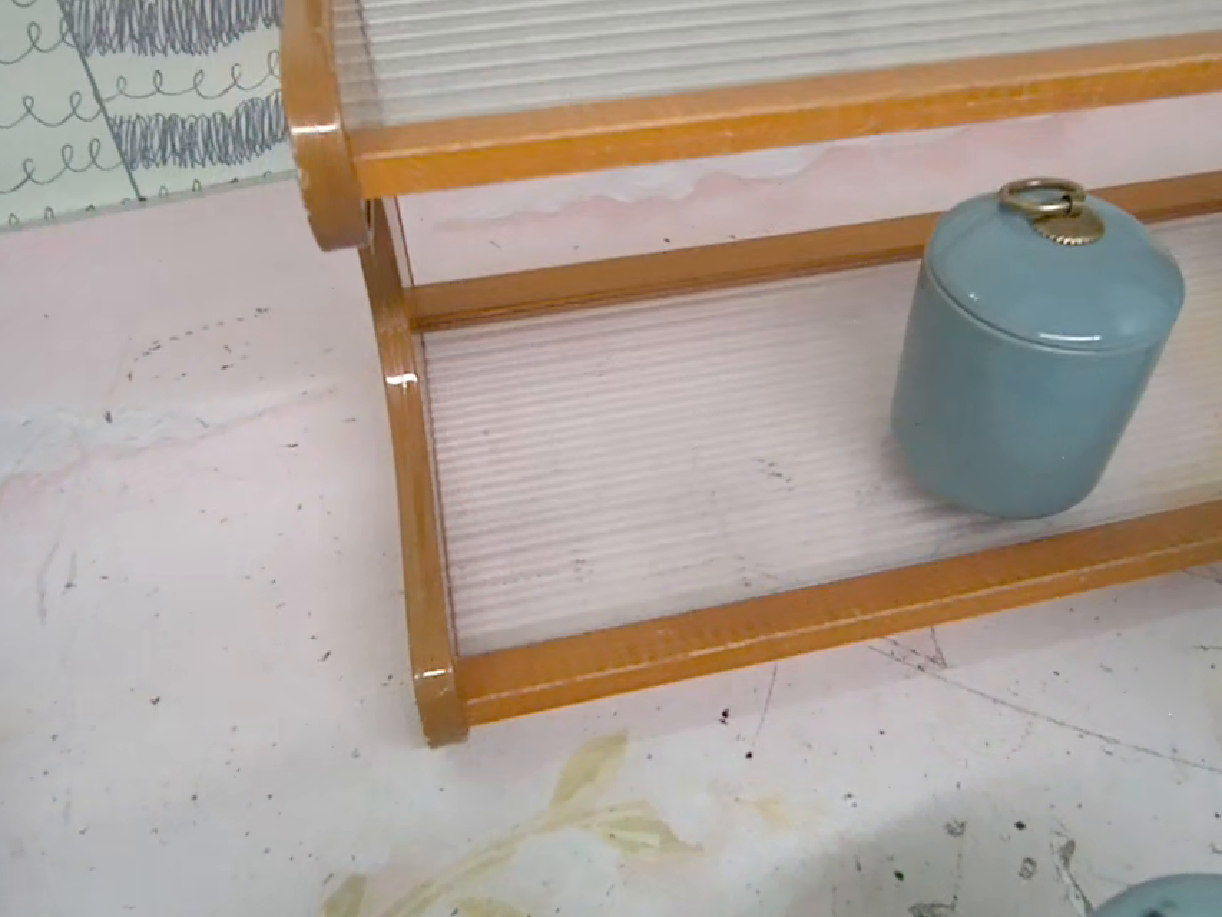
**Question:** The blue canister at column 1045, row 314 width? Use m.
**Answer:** Roughly 0.071 m

